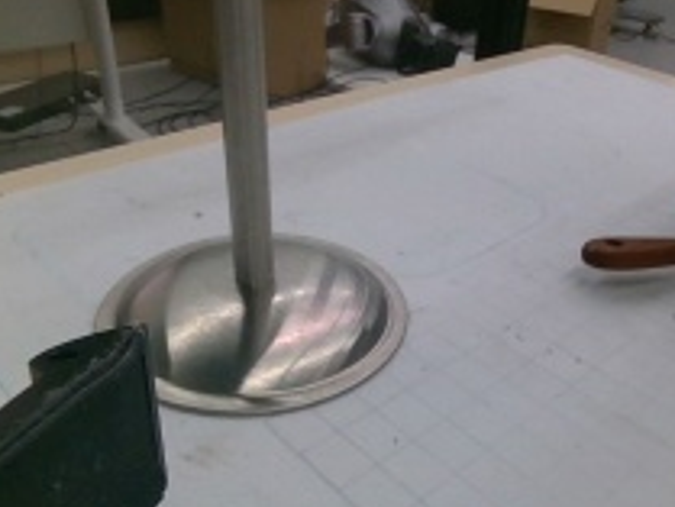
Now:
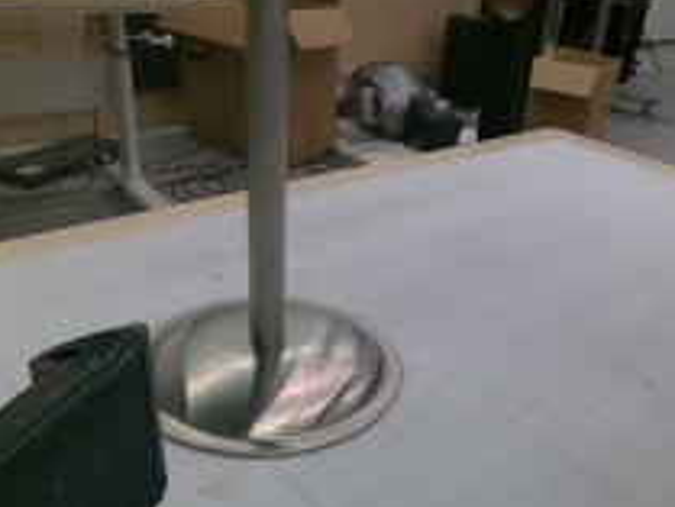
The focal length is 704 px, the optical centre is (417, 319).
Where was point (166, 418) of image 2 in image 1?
hidden
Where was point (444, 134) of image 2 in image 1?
[439, 60]
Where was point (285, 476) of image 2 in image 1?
[280, 436]
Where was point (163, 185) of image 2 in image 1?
[148, 123]
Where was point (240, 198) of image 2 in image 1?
[217, 129]
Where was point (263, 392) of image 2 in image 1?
[253, 342]
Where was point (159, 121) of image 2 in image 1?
[141, 55]
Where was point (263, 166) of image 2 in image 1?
[237, 79]
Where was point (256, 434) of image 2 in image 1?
[247, 390]
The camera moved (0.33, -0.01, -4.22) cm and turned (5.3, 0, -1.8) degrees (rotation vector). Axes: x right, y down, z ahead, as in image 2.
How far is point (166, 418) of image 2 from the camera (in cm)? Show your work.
Match in image 1: hidden, so can't triangulate
Depth by eye ≈ 34.2 cm
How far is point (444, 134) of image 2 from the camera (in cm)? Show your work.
Match in image 1: (439, 60)
Lens distortion: small
Corrected for the turn = (439, 60) rotated by (-5.3, 0, 1.8) degrees = (445, 132)
Shift in y = 132 - 134 = -2 px, too small to triangulate
Depth by eye ≈ 263.7 cm
